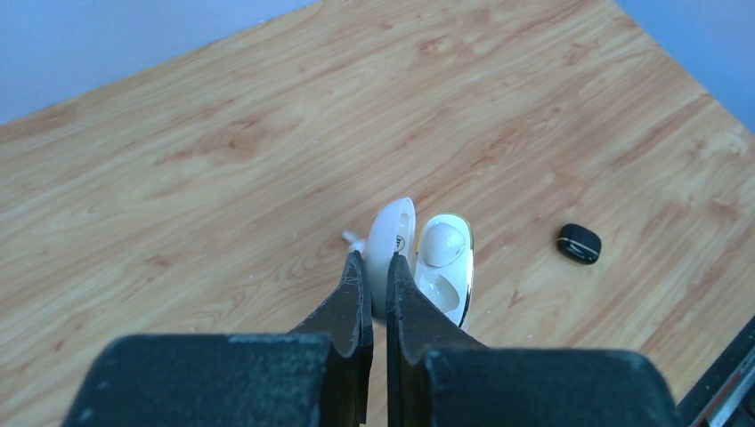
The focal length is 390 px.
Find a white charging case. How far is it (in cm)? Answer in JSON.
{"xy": [444, 282], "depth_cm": 14.7}
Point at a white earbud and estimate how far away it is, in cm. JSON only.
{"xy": [444, 244], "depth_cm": 15.2}
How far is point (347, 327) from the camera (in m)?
0.08
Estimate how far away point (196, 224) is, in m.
0.43
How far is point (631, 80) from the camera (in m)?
0.61
